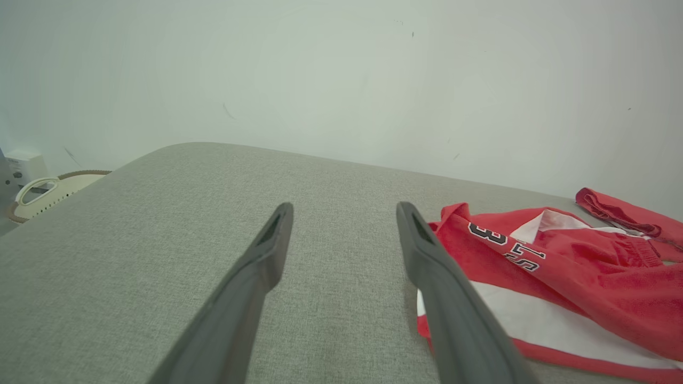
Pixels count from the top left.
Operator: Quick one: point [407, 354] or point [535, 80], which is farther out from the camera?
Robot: point [535, 80]
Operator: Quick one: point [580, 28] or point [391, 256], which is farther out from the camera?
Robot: point [580, 28]
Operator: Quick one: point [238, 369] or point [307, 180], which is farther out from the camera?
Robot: point [307, 180]
